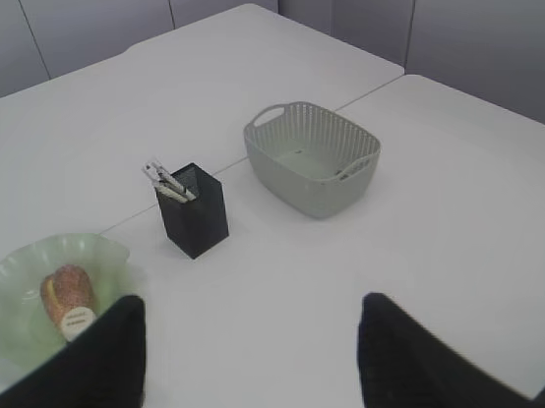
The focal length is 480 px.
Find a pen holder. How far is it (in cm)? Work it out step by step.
Pixel: (195, 222)
Endpoints: (183, 168), (204, 251)
Size in pixels = √((204 − 183)² + (251 − 168)²) = 86 px
Actual size ≈ 12.9 cm
Distance = focal length × actual size ÷ size in pixels = 480 × 12.9 ÷ 86 = 72.0 cm
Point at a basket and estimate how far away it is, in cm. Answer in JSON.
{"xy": [311, 155], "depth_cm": 88.5}
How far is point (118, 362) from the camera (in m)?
0.098
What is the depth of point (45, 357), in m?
0.621
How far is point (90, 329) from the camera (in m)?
0.100
